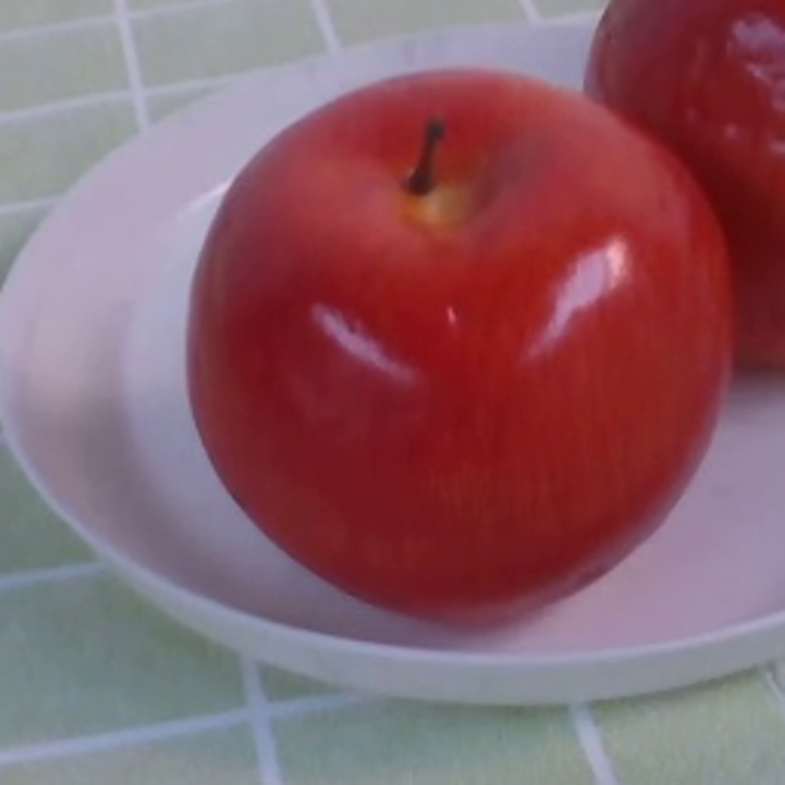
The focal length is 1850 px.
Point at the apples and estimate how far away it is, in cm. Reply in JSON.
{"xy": [459, 343], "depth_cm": 24.3}
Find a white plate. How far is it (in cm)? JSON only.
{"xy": [99, 343], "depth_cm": 35.6}
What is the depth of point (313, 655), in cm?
27.7
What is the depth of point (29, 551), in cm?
32.3
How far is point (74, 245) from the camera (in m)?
0.365
